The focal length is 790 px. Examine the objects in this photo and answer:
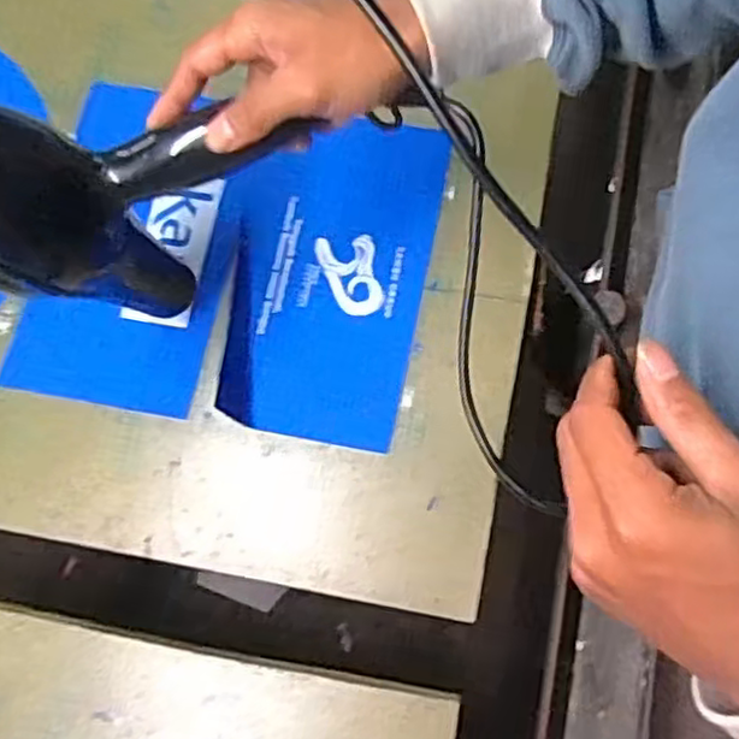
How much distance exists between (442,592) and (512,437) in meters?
0.114

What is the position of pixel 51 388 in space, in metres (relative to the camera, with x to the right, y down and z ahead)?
(-0.229, 0.009, 0.616)

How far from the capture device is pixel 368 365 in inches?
22.84

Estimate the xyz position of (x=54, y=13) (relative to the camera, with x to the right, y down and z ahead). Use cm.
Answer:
(-25.4, -29.5, 65.4)

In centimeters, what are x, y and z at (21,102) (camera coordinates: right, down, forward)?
(-28.3, -22.5, 67.0)

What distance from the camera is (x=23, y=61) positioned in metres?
0.664

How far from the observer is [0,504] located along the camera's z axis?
23.76 inches

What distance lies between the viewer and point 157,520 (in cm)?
58.7

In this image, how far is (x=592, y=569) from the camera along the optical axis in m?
0.282

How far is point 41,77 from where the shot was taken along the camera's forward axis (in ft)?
2.157

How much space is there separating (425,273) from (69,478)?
0.960 ft

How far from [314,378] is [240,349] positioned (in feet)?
0.196

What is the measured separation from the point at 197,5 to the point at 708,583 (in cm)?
57.7

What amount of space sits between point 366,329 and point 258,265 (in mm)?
97

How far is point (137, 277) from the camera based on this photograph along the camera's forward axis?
53.2 centimetres

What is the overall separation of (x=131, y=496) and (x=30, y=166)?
0.272 m

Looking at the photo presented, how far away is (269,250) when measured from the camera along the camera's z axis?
0.604 metres

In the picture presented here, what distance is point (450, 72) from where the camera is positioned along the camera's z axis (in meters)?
0.376
